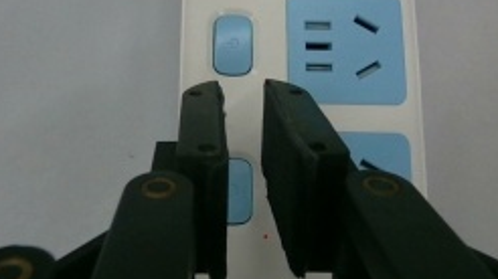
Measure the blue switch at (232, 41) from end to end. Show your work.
Actual span ~ 1.9 cm
Edge pixels: (232, 15), (232, 75)
Span in the image = 75 - 15 = 60 px
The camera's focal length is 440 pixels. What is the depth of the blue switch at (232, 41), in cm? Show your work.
Distance from the camera = focal length * actual span / span in the image = 440 * 1.9 / 60 = 13.9 cm
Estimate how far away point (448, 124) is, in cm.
15.6
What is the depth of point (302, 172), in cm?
7.5
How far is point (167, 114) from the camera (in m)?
0.157
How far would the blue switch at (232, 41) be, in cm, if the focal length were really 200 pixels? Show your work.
Distance from the camera = focal length * actual span / span in the image = 200 * 1.9 / 60 = 6.3 cm
